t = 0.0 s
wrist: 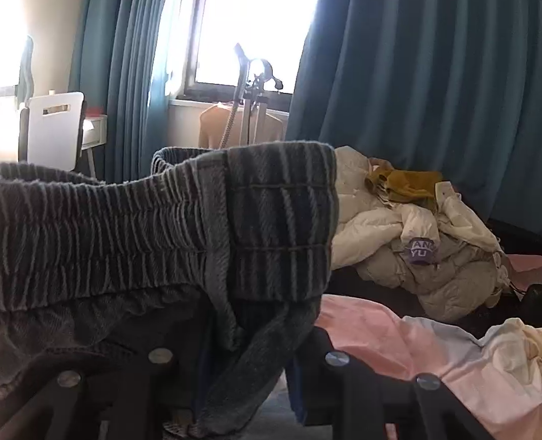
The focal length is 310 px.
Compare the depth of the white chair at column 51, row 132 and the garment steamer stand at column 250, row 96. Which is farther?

The garment steamer stand.

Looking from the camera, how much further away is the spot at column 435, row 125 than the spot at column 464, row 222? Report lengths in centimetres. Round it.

Approximately 30 centimetres.

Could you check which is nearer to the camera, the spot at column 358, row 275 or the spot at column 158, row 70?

The spot at column 358, row 275.

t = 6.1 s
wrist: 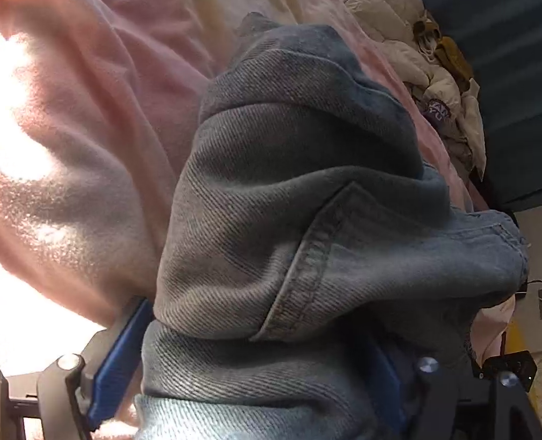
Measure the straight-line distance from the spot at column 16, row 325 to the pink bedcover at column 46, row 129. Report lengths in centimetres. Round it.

Approximately 8 centimetres.

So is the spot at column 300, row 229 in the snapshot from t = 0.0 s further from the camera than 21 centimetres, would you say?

Nope.

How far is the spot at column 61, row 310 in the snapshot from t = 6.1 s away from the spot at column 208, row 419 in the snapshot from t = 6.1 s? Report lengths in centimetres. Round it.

Approximately 6 centimetres.

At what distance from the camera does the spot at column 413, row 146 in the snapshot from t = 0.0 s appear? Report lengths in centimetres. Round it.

Approximately 128 centimetres.

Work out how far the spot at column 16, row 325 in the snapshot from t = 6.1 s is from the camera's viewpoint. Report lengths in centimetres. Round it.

Approximately 7 centimetres.

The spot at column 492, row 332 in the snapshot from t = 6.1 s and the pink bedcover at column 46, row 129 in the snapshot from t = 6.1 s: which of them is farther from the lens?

The spot at column 492, row 332 in the snapshot from t = 6.1 s.

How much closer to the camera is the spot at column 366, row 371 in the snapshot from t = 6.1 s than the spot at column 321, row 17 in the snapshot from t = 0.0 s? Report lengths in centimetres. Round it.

104 centimetres.

